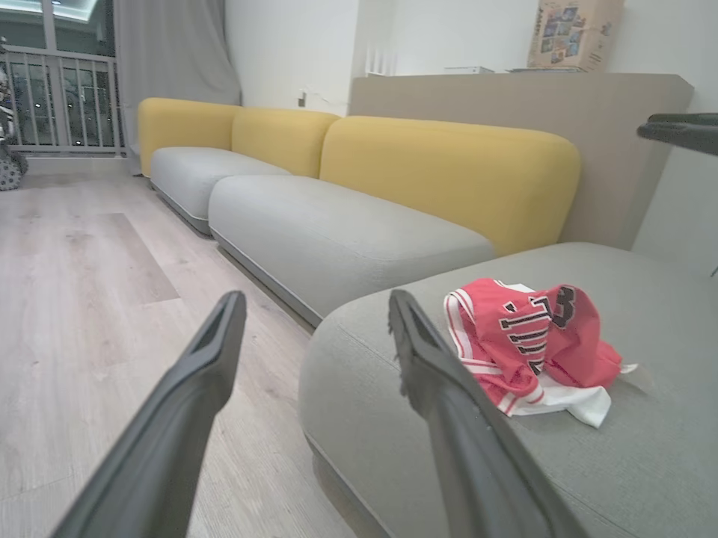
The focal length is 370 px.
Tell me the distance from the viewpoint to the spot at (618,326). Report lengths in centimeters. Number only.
63.3
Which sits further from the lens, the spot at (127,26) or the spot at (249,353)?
spot at (127,26)
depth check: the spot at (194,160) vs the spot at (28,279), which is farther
spot at (194,160)
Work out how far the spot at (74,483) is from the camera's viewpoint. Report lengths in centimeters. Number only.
58.9
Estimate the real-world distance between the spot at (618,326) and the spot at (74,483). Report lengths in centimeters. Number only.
96.6
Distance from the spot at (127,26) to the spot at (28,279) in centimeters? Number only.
259.4
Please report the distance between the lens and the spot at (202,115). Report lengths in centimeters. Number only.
250.2
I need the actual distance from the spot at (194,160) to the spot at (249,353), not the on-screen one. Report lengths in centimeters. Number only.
134.3
